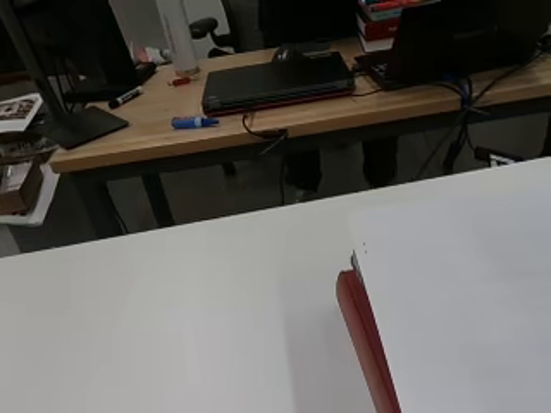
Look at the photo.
**Please report the distance between the lens and the spot at x=255, y=367. Give it in inches. No need to be exact.**
19

**I'd like the distance from the camera to the point at x=365, y=339. Give it in inches. No need to be exact.**
17

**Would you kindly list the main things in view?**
Wooden desk, laptops, monitor stand, mouse, markers, books, cables, white surface

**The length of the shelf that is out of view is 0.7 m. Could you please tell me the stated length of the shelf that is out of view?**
The shelf's stated length is 0.7 m.

**Say whether the spot at x=171, y=112 is located less than 30 inches from the camera that shot this. Reply YES or NO.**
NO.

**What distance separates the wooden desk at x=233, y=136 from the camera? Give it in inches. No need to be exact.**
45

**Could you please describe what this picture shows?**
A plain white surface with a red-edged object and a white sheet-like item fills the foreground, while a wooden desk holding electronics, markers and books stands behind it.

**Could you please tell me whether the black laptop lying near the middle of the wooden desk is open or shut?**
The laptop is shut.

